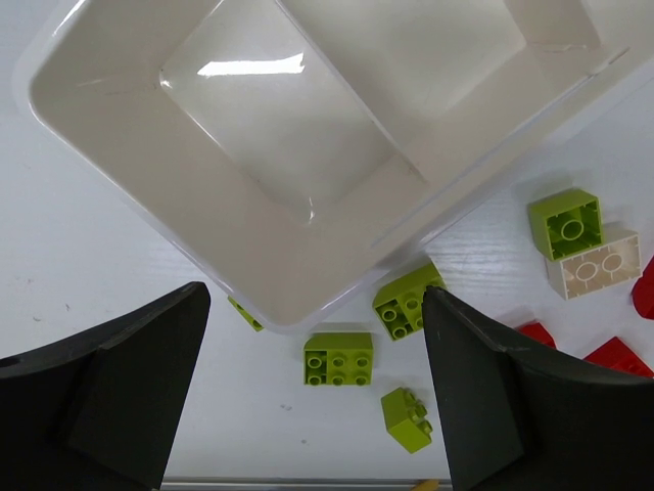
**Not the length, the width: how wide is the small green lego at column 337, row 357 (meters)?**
0.045 m

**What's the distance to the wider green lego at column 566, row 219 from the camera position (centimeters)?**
23.2 cm

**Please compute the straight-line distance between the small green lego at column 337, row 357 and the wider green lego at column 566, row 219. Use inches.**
6.4 in

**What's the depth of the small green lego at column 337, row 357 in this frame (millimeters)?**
267 mm

